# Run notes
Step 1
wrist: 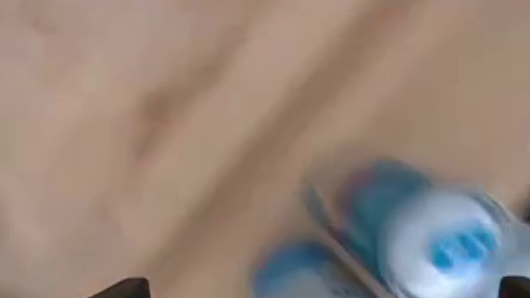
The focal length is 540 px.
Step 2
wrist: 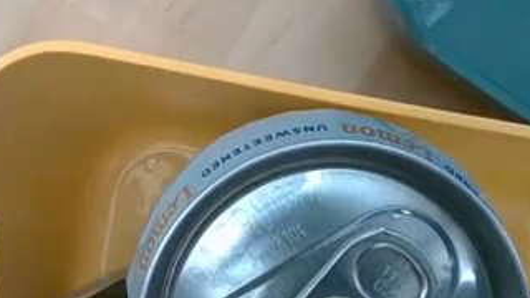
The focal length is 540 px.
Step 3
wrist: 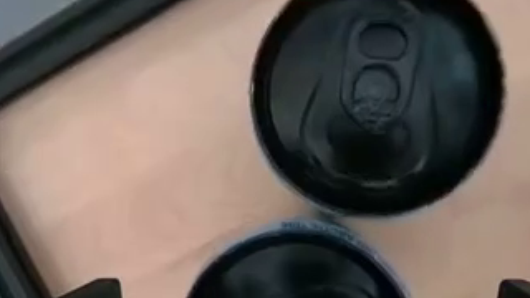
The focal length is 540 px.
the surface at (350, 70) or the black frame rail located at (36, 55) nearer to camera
surface at (350, 70)
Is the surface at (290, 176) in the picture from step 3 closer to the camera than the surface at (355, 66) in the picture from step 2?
Yes
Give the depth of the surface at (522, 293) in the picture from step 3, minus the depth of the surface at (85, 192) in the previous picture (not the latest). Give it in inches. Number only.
-3.6
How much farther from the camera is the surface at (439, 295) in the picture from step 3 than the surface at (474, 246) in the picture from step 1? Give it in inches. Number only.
2.5
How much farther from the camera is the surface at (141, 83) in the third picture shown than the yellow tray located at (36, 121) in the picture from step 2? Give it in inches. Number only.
5.0
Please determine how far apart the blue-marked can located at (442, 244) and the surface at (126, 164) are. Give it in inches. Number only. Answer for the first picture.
7.2
